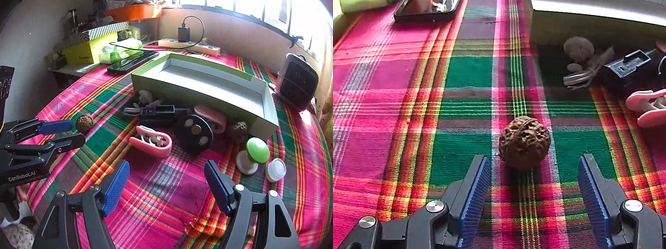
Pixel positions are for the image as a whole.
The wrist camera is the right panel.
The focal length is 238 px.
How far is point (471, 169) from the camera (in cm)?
10.1
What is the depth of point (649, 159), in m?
0.146
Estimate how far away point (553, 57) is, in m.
0.207
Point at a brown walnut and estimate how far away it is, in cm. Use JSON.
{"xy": [525, 143], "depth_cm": 12.2}
